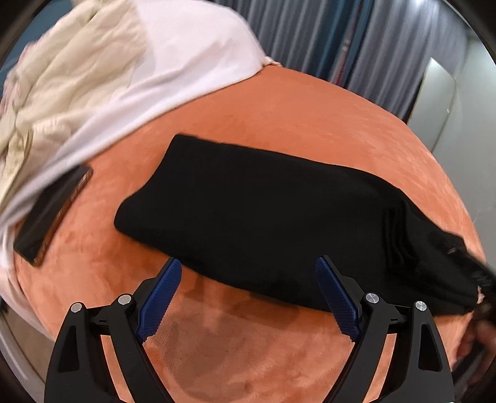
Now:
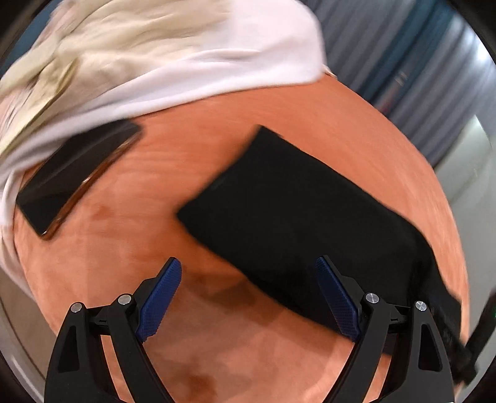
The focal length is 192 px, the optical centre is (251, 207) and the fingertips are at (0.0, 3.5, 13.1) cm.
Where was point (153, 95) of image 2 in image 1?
[97, 138]
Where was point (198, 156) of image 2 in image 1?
[134, 176]
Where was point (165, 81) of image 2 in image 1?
[103, 124]
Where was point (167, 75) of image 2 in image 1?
[104, 117]
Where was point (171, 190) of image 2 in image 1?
[114, 207]
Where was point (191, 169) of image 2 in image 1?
[129, 188]
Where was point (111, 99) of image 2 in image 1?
[64, 152]
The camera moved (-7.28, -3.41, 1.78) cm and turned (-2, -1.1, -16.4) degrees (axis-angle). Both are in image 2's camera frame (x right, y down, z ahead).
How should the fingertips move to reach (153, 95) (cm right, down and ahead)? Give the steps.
In image 1: (97, 138)
Lens distortion: too large to triangulate
Depth by eye ≈ 20.9 cm
Right of the camera ≈ -13.7 cm
Down from the camera ≈ -15.6 cm
From the fingertips = (right, down, depth) - fingertips = (-13.7, -15.6, 20.9) - (0.0, 3.5, 13.1) = (-13.7, -19.1, 7.8) cm
Between the fingers? no
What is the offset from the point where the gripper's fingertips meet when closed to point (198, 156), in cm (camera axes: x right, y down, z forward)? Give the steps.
In image 1: (134, 176)
Lens distortion: too large to triangulate
Depth by eye ≈ 19.8 cm
Right of the camera ≈ -5.8 cm
Down from the camera ≈ -5.5 cm
From the fingertips = (right, down, depth) - fingertips = (-5.8, -5.5, 19.8) - (0.0, 3.5, 13.1) = (-5.8, -9.0, 6.7) cm
Between the fingers? no
